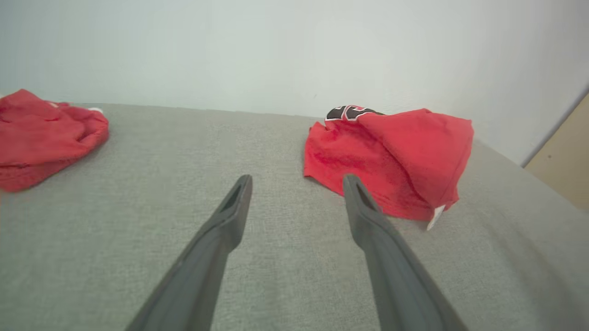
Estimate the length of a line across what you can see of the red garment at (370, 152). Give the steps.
Physical size ≈ 18.6 cm
Edge pixels: (308, 137), (460, 175)
Size in pixels = √((460 - 308)² + (175 - 137)²) = 157 px
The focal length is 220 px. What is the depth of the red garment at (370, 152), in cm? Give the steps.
Depth = focal length · physical size / size in pixels = 220 · 18.6 / 157 = 26.1 cm
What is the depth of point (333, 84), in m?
0.63
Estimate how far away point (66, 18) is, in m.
0.40
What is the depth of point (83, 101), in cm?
49.9
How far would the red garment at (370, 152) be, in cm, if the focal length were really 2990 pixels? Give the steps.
Depth = focal length · physical size / size in pixels = 2990 · 18.6 / 157 = 354.2 cm
